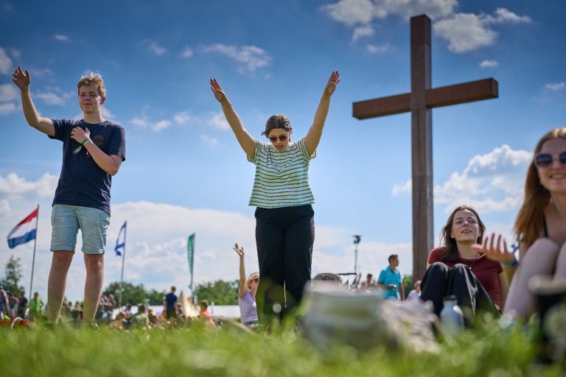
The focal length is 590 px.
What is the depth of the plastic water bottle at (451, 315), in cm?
254.7
